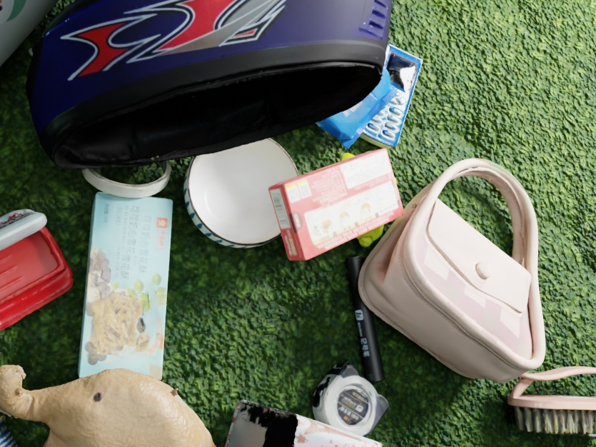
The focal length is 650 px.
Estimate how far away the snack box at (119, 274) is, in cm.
61.9
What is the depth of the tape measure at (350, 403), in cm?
66.1
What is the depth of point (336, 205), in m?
0.642
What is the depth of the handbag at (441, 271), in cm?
71.2
